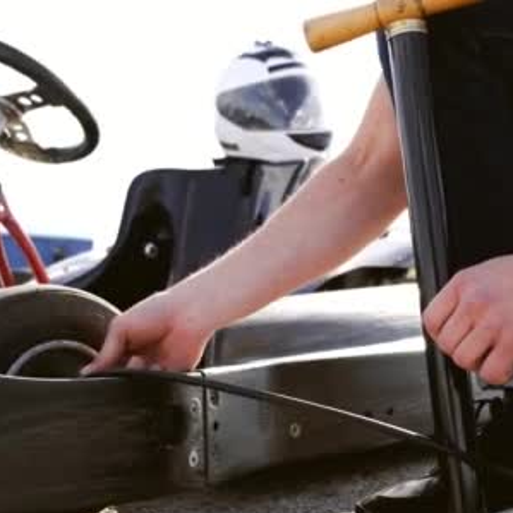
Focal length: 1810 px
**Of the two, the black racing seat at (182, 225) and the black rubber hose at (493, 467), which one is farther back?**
the black racing seat

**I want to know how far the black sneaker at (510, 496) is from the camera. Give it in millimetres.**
approximately 1876 millimetres

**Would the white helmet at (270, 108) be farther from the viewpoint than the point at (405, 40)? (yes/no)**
yes

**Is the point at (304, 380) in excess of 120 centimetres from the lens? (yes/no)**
yes

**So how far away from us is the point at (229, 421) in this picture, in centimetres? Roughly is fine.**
approximately 200 centimetres

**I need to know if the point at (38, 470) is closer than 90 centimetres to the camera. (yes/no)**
no

